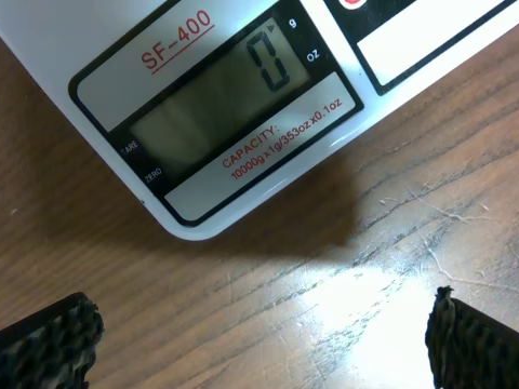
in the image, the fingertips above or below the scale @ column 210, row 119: below
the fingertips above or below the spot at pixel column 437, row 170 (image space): below
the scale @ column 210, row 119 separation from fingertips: 5.9 centimetres
